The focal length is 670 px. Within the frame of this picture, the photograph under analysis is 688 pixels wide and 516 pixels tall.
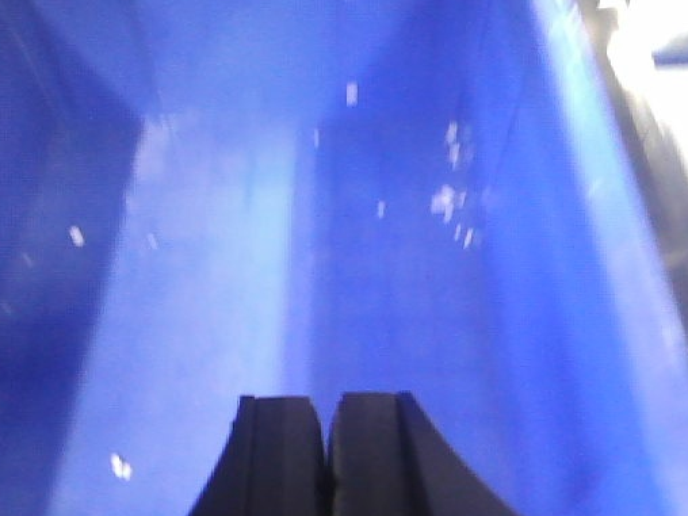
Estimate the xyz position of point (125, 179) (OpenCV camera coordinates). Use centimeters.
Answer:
(-16.2, -5.8, 49.2)

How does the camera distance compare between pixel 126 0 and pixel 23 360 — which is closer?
pixel 23 360

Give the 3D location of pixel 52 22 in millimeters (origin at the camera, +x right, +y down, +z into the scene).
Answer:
(-199, -161, 453)

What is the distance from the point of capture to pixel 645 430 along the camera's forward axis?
8.18 inches

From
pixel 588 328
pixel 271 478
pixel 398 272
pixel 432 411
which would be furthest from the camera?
pixel 398 272

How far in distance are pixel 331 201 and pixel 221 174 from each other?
8.7 cm

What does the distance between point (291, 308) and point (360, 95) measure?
183 mm

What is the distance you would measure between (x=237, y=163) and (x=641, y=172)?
29.0 cm

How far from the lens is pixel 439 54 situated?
1.585 feet

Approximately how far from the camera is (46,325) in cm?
41.7

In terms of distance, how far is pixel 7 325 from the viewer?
1.367ft

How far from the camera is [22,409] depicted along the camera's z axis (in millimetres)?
382

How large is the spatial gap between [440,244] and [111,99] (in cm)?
27.1

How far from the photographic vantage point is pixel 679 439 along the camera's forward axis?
7.72 inches

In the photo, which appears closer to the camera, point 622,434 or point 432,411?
point 622,434

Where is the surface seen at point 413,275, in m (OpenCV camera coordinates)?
(0.046, 0.012, 0.439)

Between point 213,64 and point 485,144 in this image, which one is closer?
point 485,144

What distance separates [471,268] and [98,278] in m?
0.25

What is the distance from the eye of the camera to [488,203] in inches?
17.71

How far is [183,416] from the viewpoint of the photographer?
37.9 cm

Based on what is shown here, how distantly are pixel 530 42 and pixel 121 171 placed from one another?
0.31 meters

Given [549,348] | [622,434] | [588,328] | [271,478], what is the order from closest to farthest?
[271,478] < [622,434] < [588,328] < [549,348]

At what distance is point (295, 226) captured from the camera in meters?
0.47
